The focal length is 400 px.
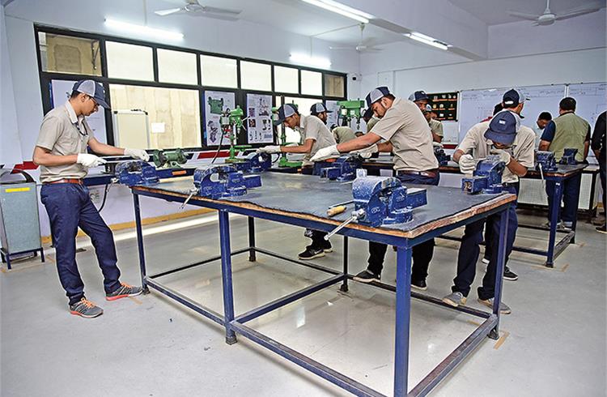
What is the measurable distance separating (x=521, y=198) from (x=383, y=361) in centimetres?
455

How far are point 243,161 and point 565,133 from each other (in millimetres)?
4061

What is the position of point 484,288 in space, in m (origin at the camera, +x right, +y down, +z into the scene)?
(1.22, 0.60, 2.71)

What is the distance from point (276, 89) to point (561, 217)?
15.2ft

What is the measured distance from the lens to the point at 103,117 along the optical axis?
4.98 m

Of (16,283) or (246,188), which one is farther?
(16,283)

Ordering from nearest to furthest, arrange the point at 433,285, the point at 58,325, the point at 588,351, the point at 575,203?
1. the point at 588,351
2. the point at 58,325
3. the point at 433,285
4. the point at 575,203

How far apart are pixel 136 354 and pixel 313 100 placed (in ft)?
20.0

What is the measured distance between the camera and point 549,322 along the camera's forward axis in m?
2.59

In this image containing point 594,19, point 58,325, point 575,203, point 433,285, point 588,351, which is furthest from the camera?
point 594,19

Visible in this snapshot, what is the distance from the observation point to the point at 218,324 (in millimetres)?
2633

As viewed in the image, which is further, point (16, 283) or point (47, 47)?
point (47, 47)

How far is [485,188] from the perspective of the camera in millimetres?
2230

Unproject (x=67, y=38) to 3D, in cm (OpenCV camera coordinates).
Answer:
(-272, -184, 462)

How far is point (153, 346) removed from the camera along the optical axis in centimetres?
240

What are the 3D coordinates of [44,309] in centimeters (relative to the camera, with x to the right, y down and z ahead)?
(-188, 81, 292)

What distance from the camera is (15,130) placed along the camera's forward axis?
4078mm

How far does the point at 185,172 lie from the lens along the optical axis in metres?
4.32

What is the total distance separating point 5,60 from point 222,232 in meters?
3.37

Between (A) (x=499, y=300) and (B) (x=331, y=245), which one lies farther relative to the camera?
(B) (x=331, y=245)

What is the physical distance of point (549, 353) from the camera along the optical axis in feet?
7.32

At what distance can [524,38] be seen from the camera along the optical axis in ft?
21.5

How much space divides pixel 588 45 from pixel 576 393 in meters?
6.03
